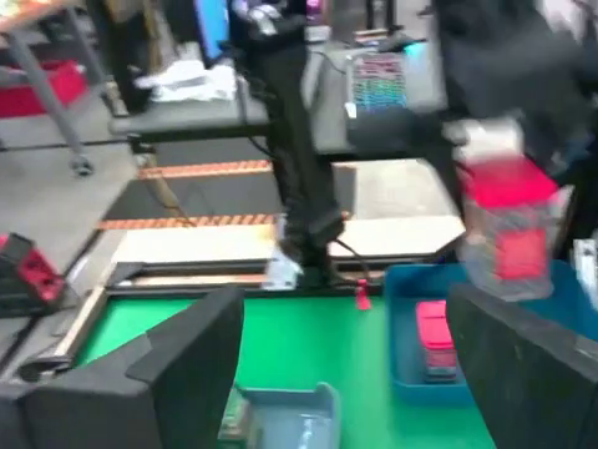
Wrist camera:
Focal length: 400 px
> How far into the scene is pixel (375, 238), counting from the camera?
Roughly 71.5 cm.
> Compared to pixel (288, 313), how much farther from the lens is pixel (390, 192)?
Roughly 157.0 cm.
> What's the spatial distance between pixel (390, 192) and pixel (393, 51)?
Roughly 108.6 cm.
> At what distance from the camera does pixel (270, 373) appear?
Roughly 55.7 cm.
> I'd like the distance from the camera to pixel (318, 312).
Roughly 62.4 cm.
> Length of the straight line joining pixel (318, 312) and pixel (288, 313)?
Roughly 4.7 cm.
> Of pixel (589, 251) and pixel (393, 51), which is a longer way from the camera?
Pixel (393, 51).
